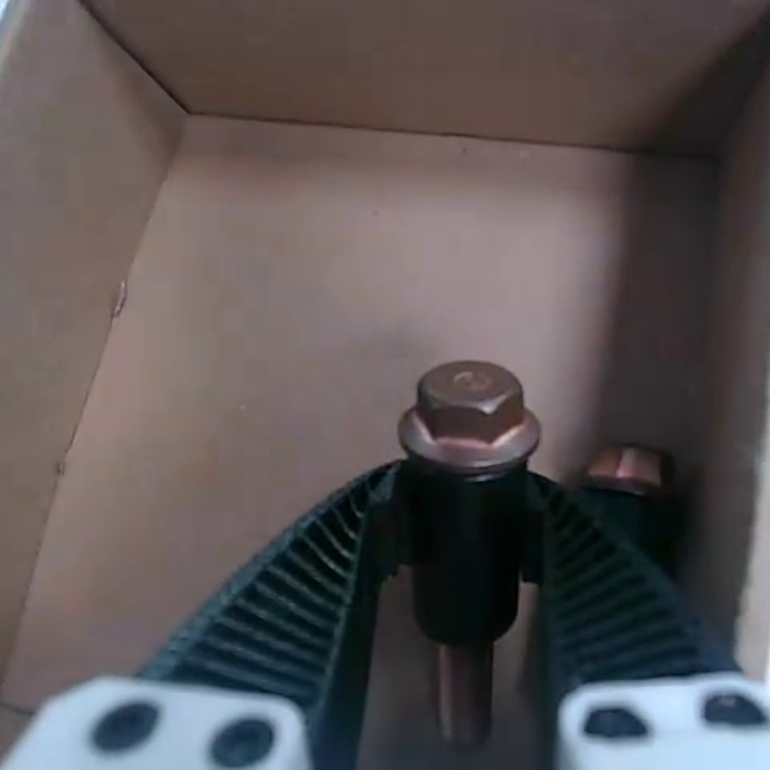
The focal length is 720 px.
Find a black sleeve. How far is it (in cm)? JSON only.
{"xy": [461, 555], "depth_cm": 12.0}
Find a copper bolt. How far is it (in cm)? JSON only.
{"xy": [470, 409], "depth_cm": 11.1}
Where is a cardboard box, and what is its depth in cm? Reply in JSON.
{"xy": [329, 305], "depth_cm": 17.2}
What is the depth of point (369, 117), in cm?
17.9
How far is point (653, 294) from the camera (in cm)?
15.9
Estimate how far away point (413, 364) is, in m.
0.164
